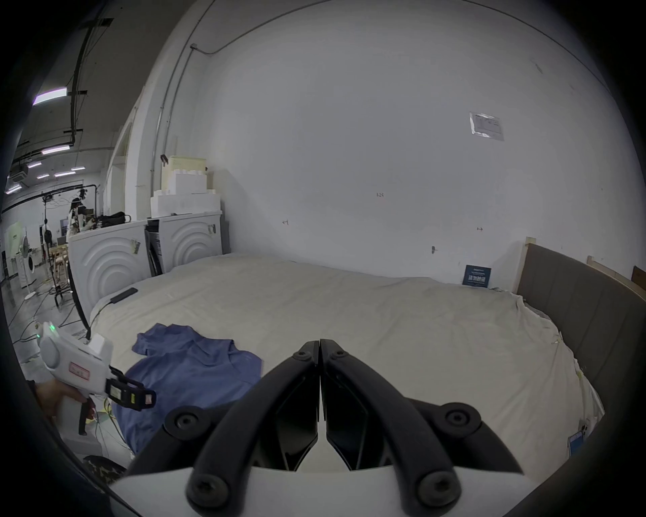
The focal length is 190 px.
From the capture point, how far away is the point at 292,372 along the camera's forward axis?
7.1cm

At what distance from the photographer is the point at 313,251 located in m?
1.28

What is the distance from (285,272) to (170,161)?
4.333 feet

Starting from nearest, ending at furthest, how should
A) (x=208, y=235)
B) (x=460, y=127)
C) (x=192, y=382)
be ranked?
(x=192, y=382)
(x=460, y=127)
(x=208, y=235)

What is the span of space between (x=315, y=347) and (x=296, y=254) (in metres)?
1.25

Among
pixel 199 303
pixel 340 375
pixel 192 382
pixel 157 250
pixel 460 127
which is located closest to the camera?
pixel 340 375

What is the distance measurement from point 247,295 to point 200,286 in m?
0.28

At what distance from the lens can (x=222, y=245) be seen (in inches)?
63.27

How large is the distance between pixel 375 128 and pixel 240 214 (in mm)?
1216

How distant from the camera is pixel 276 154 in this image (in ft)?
4.04

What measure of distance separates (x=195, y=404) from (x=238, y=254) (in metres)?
1.20

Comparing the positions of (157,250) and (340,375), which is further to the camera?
(157,250)

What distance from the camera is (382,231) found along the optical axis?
1.07 meters

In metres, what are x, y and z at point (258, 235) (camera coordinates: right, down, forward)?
(-0.513, -0.189, 1.450)

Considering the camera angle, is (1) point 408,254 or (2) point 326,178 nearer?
(1) point 408,254

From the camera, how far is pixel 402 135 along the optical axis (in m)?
0.89

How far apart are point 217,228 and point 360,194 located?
1151 millimetres

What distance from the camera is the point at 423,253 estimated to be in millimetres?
1003

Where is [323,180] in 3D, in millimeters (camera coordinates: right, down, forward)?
(0, -497, 1143)

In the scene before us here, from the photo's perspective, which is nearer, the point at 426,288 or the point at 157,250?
the point at 426,288

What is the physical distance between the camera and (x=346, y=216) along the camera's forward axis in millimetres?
1141

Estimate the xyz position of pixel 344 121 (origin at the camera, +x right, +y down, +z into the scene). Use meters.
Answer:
(0.131, -0.864, 0.993)

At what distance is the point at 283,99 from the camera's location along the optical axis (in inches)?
43.25
